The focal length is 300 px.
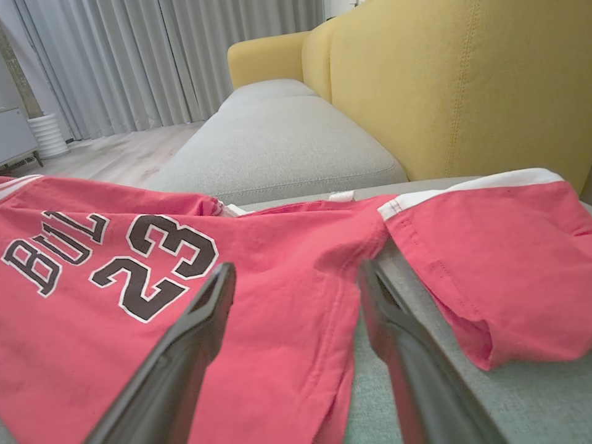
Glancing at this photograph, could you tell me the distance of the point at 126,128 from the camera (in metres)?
3.472

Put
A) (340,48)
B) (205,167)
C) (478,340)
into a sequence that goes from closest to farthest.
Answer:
(478,340) < (205,167) < (340,48)

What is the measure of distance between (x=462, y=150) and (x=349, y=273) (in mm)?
412

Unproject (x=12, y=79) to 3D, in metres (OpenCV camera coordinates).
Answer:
(-2.448, -1.240, 2.593)

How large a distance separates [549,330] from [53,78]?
4343 millimetres

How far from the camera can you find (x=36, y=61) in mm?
3083

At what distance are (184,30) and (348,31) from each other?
107.22 inches

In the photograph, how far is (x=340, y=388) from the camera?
161mm

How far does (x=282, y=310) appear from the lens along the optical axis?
0.671 feet

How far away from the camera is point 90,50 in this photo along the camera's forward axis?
3124 mm

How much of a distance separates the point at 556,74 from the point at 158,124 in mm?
3702

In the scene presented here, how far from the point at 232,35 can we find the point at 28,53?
1999mm

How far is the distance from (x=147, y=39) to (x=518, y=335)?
3875mm

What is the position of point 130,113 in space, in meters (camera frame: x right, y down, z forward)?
(-1.828, -1.199, 3.411)

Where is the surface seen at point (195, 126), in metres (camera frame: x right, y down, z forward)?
(-1.042, -0.985, 3.231)

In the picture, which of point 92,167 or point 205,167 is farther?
point 92,167

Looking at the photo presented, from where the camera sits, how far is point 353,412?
0.503ft

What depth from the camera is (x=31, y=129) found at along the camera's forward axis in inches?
103.32

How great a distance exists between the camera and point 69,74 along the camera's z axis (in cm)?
319.4

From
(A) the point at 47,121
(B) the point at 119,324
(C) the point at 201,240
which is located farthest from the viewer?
(A) the point at 47,121

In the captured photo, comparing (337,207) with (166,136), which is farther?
(166,136)

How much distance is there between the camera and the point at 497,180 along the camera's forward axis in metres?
0.260

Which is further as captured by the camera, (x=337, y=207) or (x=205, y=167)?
(x=205, y=167)
